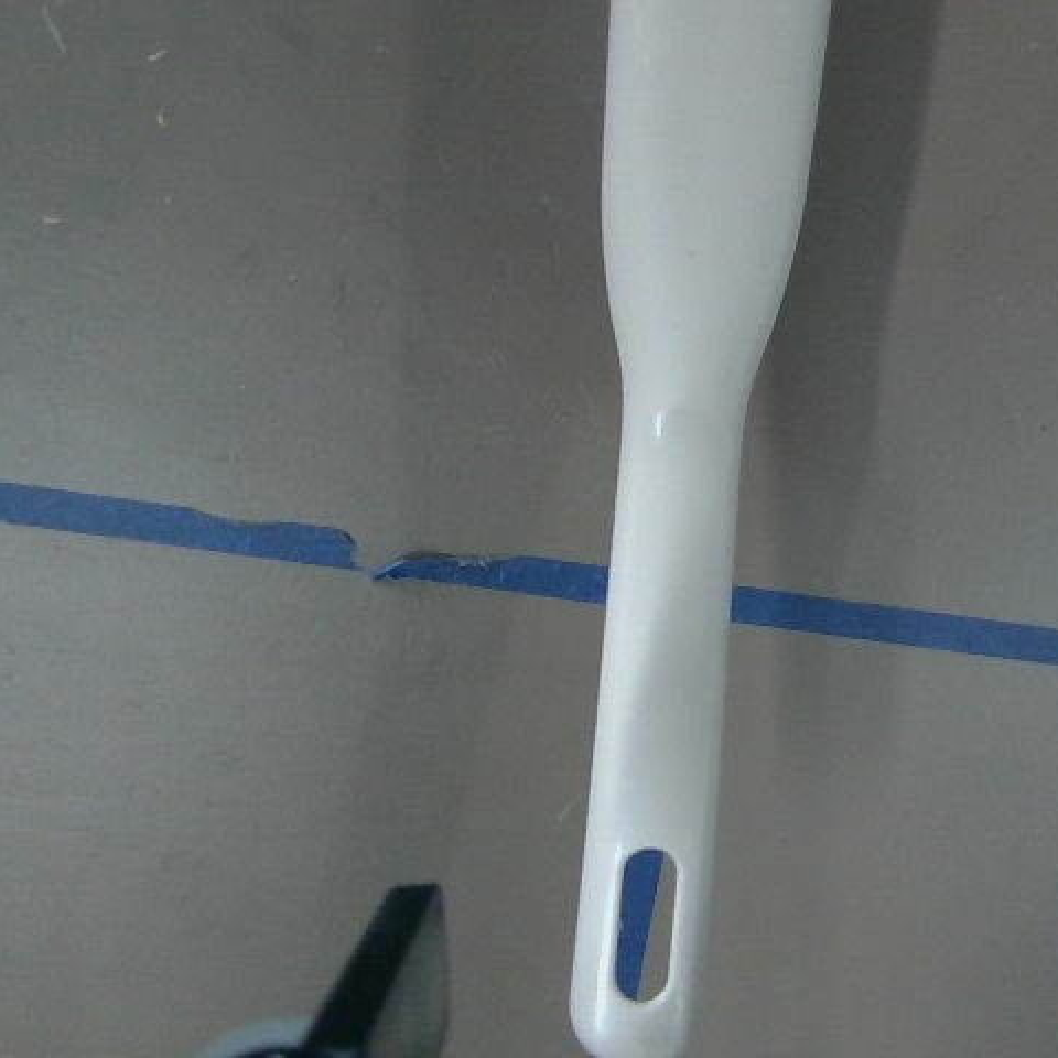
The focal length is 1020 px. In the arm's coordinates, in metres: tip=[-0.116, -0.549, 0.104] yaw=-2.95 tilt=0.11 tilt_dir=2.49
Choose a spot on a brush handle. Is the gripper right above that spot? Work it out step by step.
Brush handle: at (715, 78)
Going straight down, the gripper lands at: (722, 800)
Offset right in the image ≈ 0.001 m
Offset up in the image ≈ 0.132 m
Image right, in the arm's axes = (cos(yaw), sin(yaw)) = (cos(-2.95), sin(-2.95)) = (-0.982, -0.190)
Image up, in the arm's axes = (-sin(yaw), cos(yaw)) = (0.190, -0.982)
Move = offset right × image right + offset up × image up = 0.001 × (-0.982, -0.190) + 0.132 × (0.190, -0.982) = (0.024, -0.130) m
New position = tip + move = (-0.116, -0.549) + (0.024, -0.130) = (-0.092, -0.679) m
Distance to move = √(0.024² + (-0.130)²) = 0.132 m
Lined up (within 0.02 m)? 0.132 ≥ 0.02, so no
